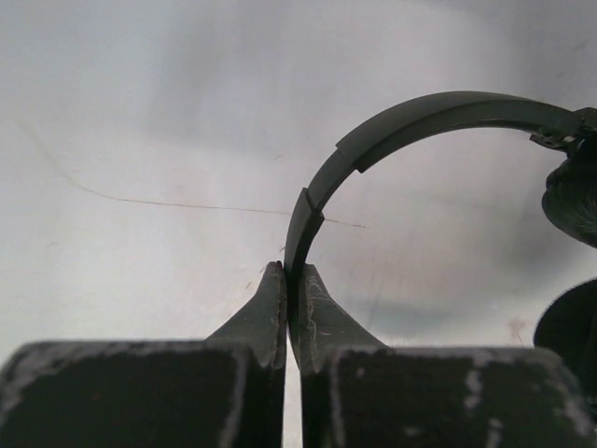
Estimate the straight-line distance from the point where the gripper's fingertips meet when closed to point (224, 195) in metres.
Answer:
0.062

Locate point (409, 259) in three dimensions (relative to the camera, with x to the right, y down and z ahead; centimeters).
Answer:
(5.8, 1.9, 20.8)

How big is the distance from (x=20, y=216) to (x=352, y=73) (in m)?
0.166

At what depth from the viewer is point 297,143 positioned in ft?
0.612

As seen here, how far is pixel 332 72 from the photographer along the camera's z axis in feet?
0.586

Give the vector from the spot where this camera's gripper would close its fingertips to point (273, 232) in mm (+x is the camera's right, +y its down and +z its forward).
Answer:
(-11, -14, 48)

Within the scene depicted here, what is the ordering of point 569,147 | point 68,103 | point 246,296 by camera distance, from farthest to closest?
point 246,296 → point 68,103 → point 569,147

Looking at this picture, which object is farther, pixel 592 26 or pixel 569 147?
pixel 592 26

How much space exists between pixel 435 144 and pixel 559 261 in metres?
0.099

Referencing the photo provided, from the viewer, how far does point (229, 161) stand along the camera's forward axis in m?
0.186

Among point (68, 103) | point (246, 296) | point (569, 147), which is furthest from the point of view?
point (246, 296)

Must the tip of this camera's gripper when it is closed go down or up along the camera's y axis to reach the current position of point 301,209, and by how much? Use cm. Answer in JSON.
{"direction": "up", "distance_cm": 2.3}

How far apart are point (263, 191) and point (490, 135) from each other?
11.3 cm

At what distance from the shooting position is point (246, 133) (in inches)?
7.21

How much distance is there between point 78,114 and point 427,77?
157 millimetres

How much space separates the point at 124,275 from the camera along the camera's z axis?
0.198 metres

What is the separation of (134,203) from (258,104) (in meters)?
0.074

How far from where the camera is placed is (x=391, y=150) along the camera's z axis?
114mm

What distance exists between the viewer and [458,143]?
0.192m

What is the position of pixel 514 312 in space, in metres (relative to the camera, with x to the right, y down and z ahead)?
(0.121, 0.049, 0.222)

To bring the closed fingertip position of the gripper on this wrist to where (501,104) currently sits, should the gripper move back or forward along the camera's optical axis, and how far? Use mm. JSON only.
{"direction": "back", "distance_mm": 38}

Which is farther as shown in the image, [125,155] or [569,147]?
[125,155]

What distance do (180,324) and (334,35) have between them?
0.518ft

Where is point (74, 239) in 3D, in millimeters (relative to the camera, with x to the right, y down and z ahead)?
(-107, 7, 191)

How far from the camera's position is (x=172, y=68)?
0.173m

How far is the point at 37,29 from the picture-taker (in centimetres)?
16.5

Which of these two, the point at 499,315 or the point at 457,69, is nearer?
the point at 457,69
